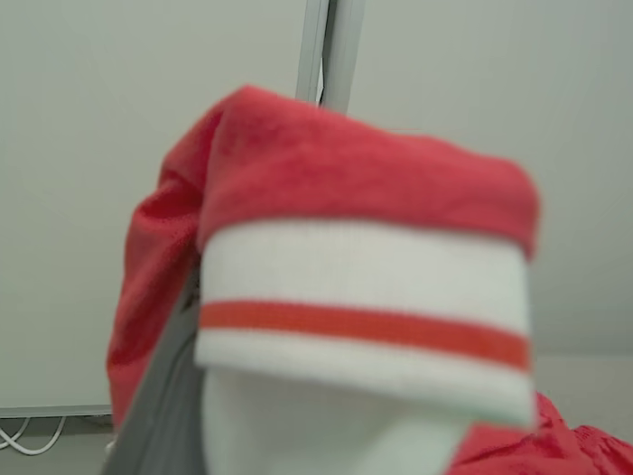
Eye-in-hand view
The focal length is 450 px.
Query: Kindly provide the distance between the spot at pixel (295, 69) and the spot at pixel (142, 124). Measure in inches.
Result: About 8.7 inches, straight-line.
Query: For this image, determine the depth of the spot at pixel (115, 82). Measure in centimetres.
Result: About 53.1 centimetres.
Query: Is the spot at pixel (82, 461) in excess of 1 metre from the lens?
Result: No
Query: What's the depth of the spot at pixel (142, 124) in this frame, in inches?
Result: About 22.0 inches from the camera.
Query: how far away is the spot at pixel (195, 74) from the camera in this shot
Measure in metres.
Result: Roughly 0.559 metres from the viewpoint.
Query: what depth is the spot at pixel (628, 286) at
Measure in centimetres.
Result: I'd say 90.0 centimetres.
